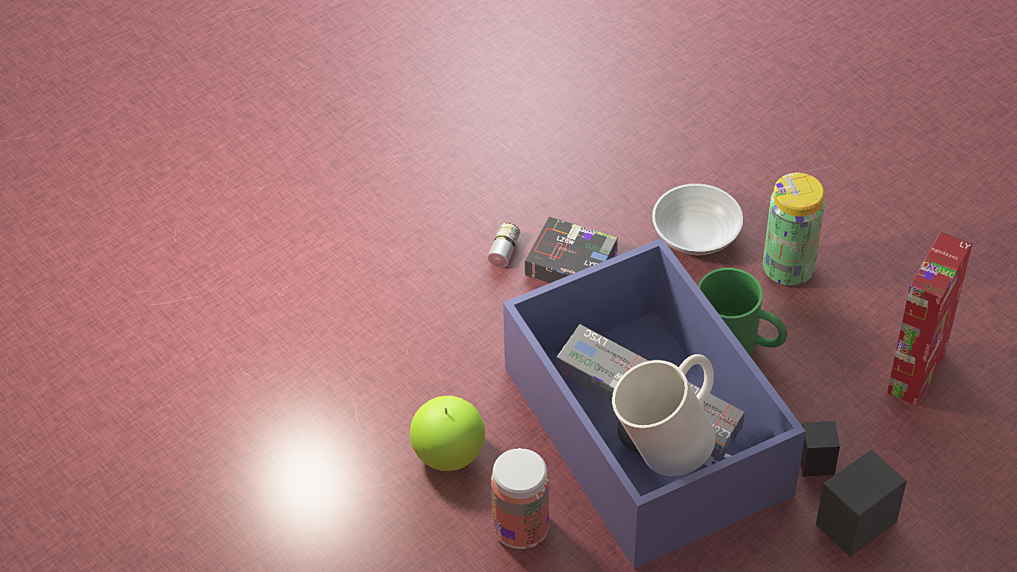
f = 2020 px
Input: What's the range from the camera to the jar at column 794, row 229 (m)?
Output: 2.29
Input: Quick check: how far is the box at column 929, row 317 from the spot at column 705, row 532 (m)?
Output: 0.33
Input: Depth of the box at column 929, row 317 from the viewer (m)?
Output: 2.15
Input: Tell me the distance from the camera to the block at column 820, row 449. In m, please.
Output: 2.17
